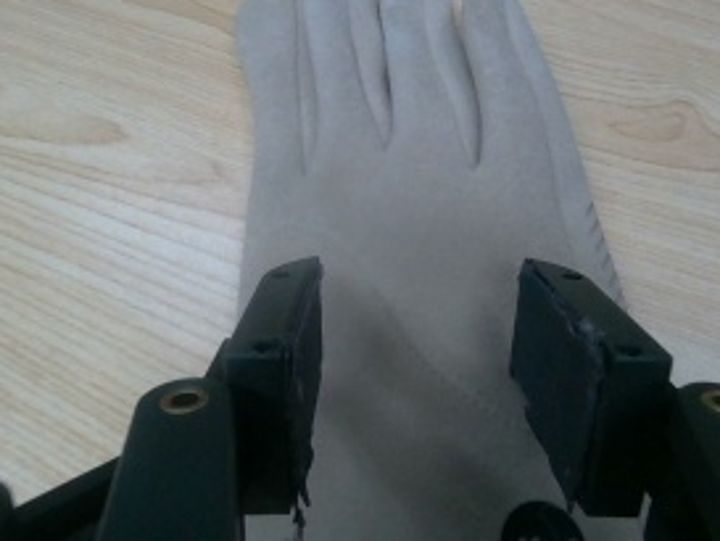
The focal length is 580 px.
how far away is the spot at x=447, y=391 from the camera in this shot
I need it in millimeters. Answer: 104
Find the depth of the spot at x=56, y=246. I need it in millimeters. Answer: 147
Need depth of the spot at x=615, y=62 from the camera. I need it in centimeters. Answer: 17.5
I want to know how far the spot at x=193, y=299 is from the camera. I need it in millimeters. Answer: 138
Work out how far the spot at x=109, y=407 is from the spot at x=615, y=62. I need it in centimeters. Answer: 17.1
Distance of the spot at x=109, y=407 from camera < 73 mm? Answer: no
